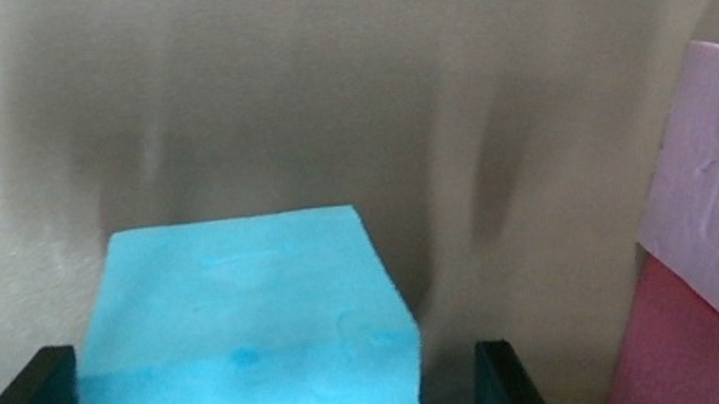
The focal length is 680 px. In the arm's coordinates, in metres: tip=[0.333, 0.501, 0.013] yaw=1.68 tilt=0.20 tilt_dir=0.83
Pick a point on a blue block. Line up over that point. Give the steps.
Blue block: pixel (258, 383)
Spot straight below the gripper: (277, 350)
Gap right in the image ≈ -0.006 m
Gap up in the image ≈ 0.023 m, after correcting for the viewing angle (in raw pixels, the point is below the landing spot)
Image right, in the arm's axes = (cos(yaw), sin(yaw)) = (cos(1.68), sin(1.68)) = (-0.109, 0.994)
Image up, in the arm's axes = (-sin(yaw), cos(yaw)) = (-0.994, -0.109)
Move = gap right * image right + gap up * image up = -0.006 * (-0.109, 0.994) + 0.023 * (-0.994, -0.109) = (-0.022, -0.008) m
Goal = tip + move = (0.333, 0.501) + (-0.022, -0.008) = (0.311, 0.493) m
Length of the move = sqrt((-0.022)^2 + (-0.008)^2) = 0.023 m
Lined up before moving (within 0.02 m)? 0.023 >= 0.02, so no
